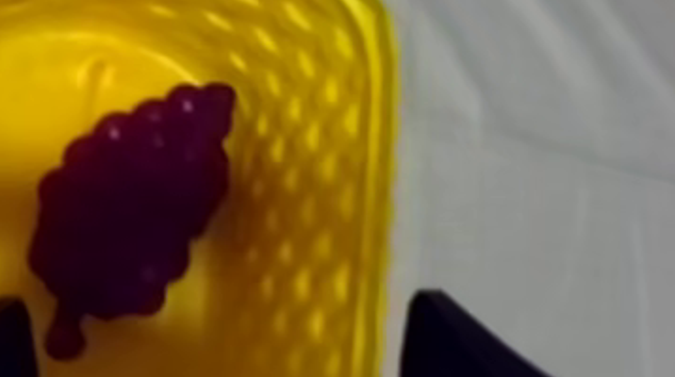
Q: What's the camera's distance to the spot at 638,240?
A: 16.2 in
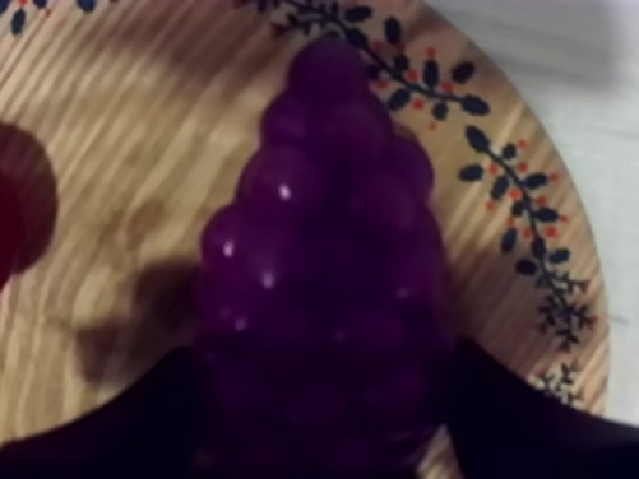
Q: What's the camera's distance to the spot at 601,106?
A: 5.4 in
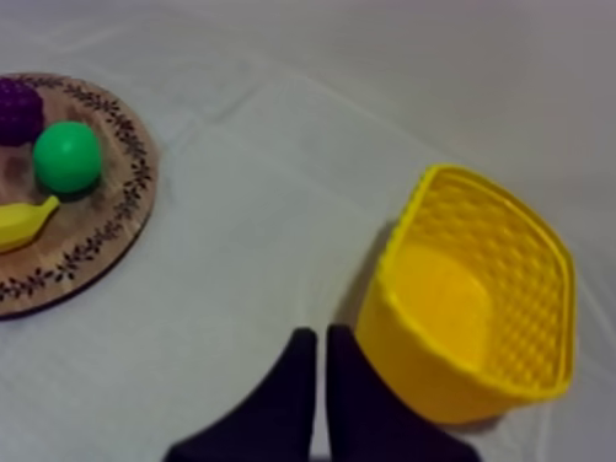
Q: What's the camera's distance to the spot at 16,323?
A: 12.1 in
